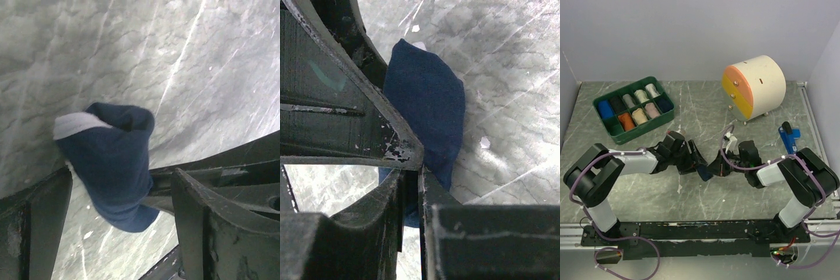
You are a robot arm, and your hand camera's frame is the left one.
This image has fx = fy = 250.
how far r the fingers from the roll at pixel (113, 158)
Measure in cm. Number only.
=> 2
